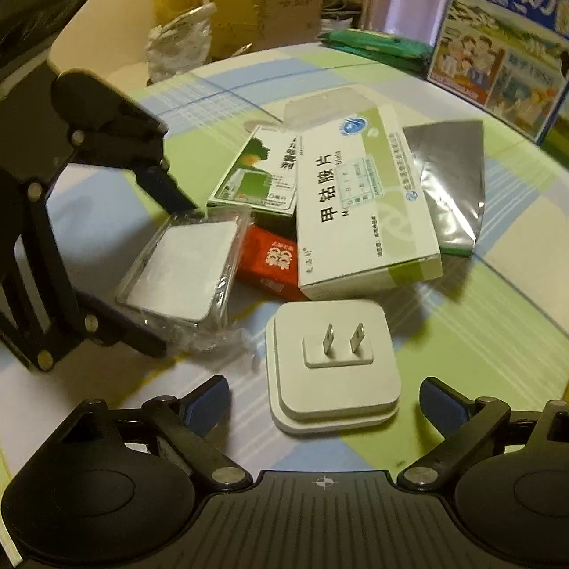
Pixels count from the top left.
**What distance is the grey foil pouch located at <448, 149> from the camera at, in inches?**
8.9 inches

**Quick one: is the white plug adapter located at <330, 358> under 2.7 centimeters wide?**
no

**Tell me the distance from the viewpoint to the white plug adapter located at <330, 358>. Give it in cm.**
14.2 centimeters

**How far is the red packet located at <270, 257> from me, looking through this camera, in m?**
0.180 meters

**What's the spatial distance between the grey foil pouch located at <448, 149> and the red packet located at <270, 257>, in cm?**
16.5 centimeters

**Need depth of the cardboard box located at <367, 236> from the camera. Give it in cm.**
15.7 centimeters

